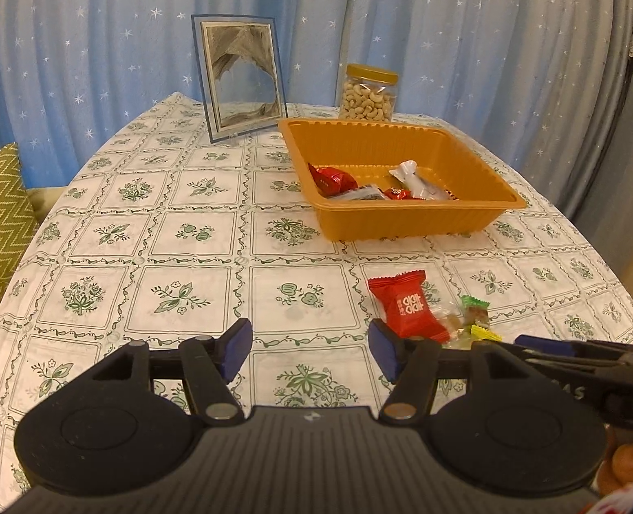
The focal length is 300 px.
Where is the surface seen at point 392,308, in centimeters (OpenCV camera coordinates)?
(5.8, 4.0, 22.5)

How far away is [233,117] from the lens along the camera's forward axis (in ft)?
1.459

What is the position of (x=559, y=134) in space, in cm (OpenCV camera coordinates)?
(104.0, -51.2, 90.4)

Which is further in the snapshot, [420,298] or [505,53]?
[505,53]

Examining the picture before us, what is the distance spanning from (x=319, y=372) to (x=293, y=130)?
1.014 ft

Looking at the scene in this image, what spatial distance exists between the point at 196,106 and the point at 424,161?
0.539 meters

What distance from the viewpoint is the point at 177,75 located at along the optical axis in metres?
0.624

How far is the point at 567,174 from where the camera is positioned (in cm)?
96.2

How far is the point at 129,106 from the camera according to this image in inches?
25.69

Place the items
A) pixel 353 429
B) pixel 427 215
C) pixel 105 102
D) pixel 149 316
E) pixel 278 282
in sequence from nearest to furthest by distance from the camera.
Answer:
1. pixel 353 429
2. pixel 149 316
3. pixel 278 282
4. pixel 427 215
5. pixel 105 102

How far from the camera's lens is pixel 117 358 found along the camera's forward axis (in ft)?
0.247

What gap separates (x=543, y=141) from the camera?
3.162 ft

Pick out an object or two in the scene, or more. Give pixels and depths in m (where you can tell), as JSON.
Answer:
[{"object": "yellow packet", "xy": [485, 334]}, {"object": "green-ended sweet", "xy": [474, 310], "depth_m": 0.236}, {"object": "floral tablecloth", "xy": [176, 253], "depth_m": 0.267}, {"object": "clear-wrapped candy", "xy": [448, 319]}]

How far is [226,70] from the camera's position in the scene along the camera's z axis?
40.3 cm

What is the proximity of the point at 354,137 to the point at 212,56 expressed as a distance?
0.258 m

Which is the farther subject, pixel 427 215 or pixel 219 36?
pixel 219 36

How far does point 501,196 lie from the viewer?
1.083 ft

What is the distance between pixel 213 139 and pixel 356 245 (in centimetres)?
29.1
